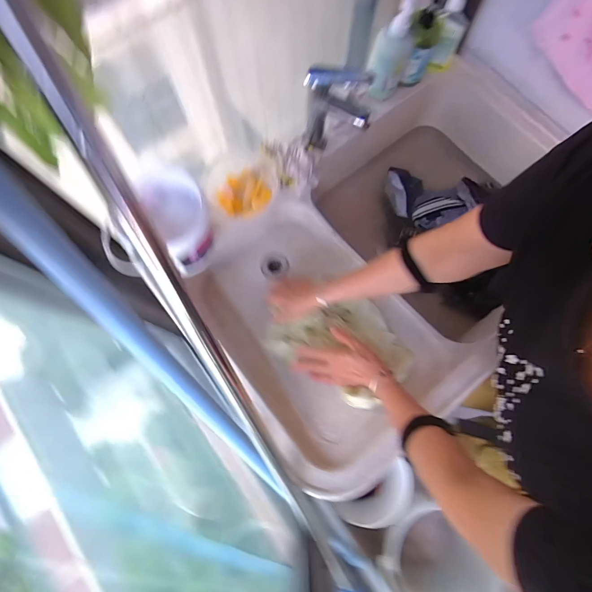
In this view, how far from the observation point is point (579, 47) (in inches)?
23.54

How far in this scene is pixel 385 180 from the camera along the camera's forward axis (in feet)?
2.870

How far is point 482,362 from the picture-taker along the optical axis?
572mm

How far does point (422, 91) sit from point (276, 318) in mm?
592

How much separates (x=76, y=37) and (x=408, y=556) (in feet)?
4.946

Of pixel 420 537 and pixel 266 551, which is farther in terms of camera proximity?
pixel 420 537

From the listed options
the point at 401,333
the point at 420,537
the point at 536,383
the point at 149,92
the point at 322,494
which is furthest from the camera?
the point at 420,537

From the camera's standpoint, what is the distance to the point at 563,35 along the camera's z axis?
613 mm

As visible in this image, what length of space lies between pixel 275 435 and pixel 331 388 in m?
0.141

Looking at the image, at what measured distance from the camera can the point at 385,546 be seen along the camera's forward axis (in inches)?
38.27

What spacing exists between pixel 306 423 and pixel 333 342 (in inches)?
6.08

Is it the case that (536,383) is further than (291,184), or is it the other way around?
(291,184)

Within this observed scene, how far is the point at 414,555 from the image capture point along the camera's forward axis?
44.59 inches

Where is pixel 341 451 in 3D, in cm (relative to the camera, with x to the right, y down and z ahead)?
(7.9, 26.8, 57.7)

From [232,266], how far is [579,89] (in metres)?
0.740

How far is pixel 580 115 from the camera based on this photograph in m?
0.661

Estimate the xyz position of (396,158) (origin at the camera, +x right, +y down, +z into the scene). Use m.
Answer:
(0.255, -0.351, 0.854)

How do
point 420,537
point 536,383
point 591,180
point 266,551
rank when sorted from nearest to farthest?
1. point 591,180
2. point 536,383
3. point 266,551
4. point 420,537

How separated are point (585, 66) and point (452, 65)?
0.239 meters

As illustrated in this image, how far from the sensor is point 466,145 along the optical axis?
813 mm

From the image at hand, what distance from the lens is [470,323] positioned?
2.464 ft

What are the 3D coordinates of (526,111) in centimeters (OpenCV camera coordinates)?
(48.7, -39.1, 70.9)

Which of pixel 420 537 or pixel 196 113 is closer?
pixel 196 113
